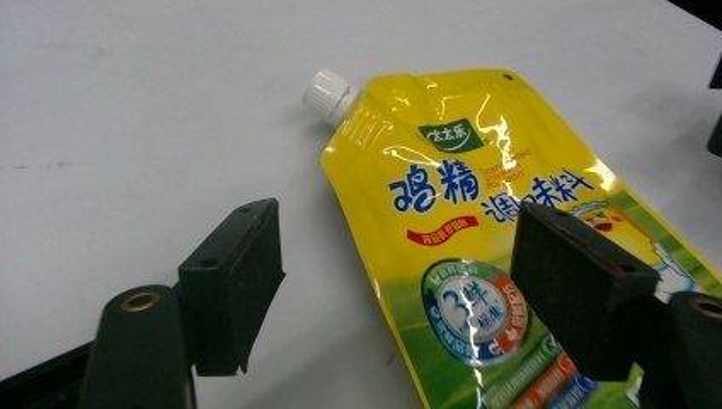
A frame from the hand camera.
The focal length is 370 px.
What is the distance between the camera and point (x=41, y=43) (centimeters)? -> 18.1 centimeters
Could you check which is nearer to the camera, point (x=680, y=60) or point (x=266, y=365)? -> point (x=266, y=365)
Order point (x=363, y=363) and point (x=464, y=111) by distance to the camera: which is closest? -> point (x=363, y=363)
